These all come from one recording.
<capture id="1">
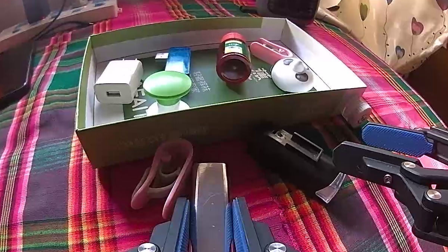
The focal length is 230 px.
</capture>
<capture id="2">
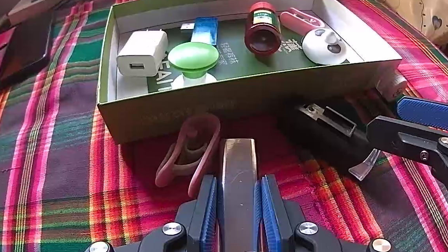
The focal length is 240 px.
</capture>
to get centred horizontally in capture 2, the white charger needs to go right.
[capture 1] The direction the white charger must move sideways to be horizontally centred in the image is right.
